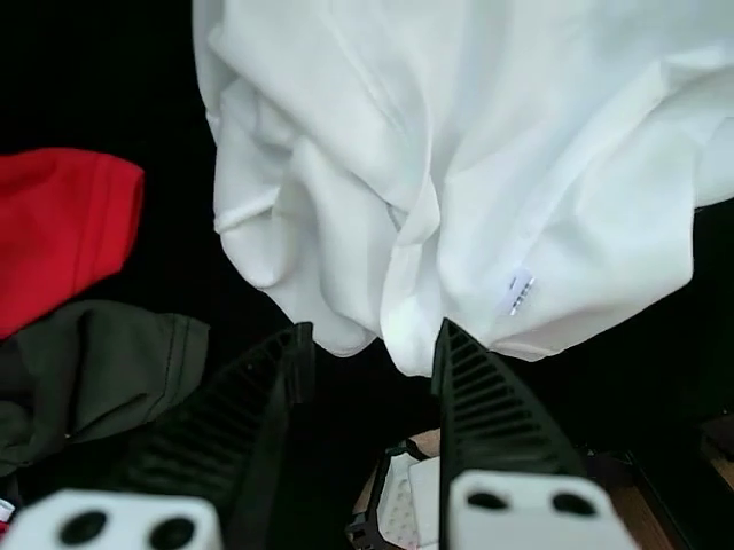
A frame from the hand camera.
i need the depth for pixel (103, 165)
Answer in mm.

That's 233 mm.

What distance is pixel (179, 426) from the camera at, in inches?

3.7 in from the camera.

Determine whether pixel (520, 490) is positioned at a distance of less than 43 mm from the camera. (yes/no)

no

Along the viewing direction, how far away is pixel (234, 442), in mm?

It's about 92 mm away.

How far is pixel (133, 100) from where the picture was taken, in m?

Its depth is about 0.226 m.

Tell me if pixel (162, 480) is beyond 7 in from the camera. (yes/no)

no

